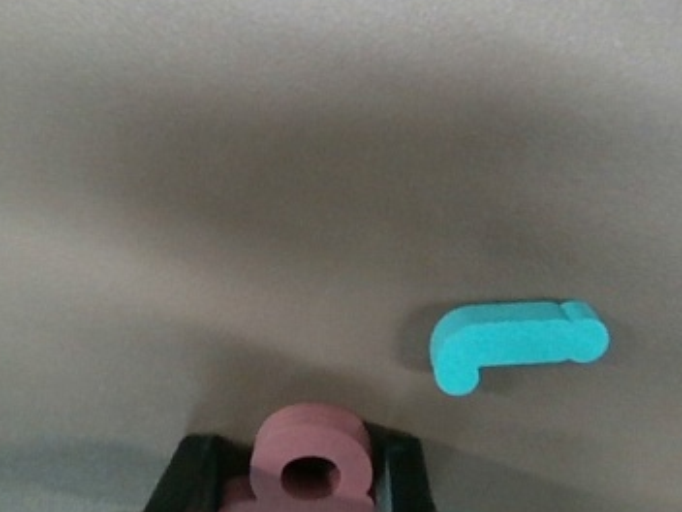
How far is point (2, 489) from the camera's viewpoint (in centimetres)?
16.3

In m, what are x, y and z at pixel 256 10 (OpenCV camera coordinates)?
(-0.015, -0.042, 0.127)

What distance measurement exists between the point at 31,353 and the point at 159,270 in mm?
32

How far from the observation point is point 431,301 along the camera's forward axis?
0.146 metres

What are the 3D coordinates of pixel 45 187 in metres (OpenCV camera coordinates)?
(-0.055, -0.013, 0.139)

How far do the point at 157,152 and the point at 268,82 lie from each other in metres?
0.024

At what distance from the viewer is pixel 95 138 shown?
0.135m

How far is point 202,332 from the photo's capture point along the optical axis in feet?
0.488

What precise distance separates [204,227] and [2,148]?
0.039m

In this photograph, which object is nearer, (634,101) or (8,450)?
(634,101)

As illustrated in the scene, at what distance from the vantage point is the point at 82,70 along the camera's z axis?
131 mm

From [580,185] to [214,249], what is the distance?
0.227 feet

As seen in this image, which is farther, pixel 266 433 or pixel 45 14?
pixel 266 433

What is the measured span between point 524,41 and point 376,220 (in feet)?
0.136

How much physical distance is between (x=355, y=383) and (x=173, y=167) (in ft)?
0.182

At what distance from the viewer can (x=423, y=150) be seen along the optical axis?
0.444ft

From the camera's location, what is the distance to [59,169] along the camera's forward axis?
13.7cm

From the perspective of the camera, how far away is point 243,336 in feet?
0.489

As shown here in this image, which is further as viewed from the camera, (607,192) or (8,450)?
(8,450)

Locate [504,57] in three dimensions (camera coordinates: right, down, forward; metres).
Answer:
(0.029, -0.035, 0.129)

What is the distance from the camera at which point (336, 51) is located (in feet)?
0.423
